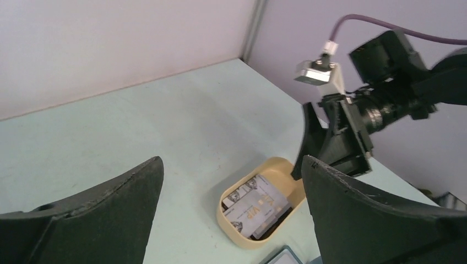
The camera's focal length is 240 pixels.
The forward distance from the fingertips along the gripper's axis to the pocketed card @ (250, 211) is 0.071m.
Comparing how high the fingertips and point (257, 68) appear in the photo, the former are lower.
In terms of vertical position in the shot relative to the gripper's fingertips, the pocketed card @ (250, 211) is further down.
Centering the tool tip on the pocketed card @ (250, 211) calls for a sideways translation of 0.028m to the right.
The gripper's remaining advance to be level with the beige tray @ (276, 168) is 0.175m.
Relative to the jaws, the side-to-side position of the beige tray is 0.089m to the right.
